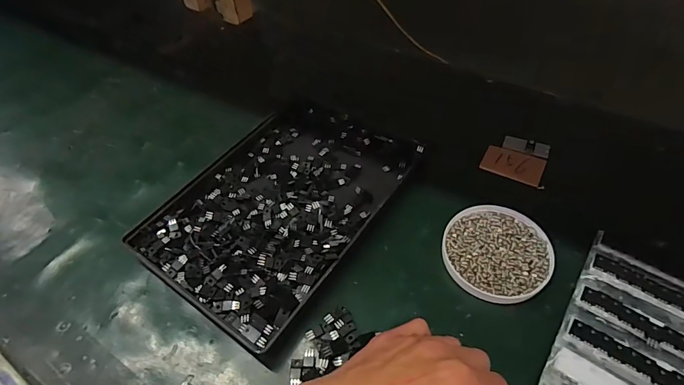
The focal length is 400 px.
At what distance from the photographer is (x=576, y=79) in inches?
65.71

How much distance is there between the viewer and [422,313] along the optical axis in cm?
35.5

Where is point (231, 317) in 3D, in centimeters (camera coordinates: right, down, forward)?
(-9.6, 11.0, 34.9)

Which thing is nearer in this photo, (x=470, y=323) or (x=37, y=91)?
(x=470, y=323)

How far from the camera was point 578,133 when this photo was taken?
0.496 meters

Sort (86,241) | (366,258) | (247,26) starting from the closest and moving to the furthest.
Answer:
(366,258), (86,241), (247,26)

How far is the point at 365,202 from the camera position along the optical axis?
0.429 m

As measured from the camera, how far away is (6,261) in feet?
1.373

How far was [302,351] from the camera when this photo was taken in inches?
13.33

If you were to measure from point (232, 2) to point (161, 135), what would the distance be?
0.930 ft

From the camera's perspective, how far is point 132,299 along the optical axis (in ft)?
1.260

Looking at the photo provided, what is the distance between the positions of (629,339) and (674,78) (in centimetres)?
150.3

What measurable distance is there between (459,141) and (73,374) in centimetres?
50.4

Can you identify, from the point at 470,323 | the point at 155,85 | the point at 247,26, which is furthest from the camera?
the point at 247,26

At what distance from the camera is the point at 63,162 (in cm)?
50.3

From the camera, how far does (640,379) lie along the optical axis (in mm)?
302

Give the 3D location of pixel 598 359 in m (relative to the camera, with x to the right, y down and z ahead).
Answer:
(0.203, 0.132, 0.315)

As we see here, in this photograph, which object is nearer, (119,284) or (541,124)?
(119,284)

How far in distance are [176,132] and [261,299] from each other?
0.963 feet

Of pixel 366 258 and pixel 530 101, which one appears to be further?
pixel 530 101

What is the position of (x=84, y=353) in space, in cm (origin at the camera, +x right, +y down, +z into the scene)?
(-22.7, 14.3, 35.2)

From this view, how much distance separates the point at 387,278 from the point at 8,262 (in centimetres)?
39.5

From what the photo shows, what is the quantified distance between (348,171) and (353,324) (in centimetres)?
18.0
